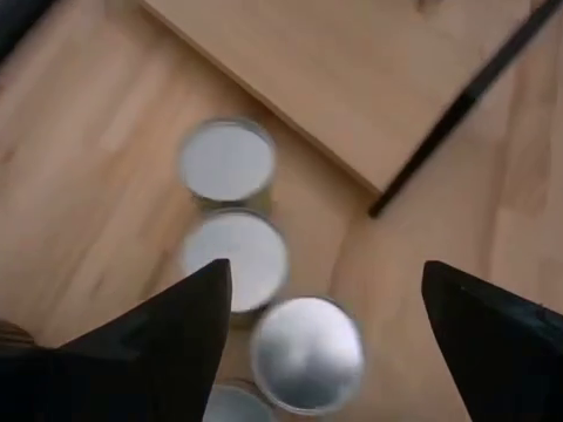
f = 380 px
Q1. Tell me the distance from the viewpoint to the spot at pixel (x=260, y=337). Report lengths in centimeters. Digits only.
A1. 22.7

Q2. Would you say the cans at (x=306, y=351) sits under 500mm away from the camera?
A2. Yes

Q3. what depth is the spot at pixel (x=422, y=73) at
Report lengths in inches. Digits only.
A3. 15.1

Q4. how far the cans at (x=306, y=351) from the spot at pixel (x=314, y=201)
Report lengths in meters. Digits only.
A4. 0.170

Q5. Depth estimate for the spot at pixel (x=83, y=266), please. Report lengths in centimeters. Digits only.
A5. 32.4

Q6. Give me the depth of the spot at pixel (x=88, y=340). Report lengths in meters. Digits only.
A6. 0.062

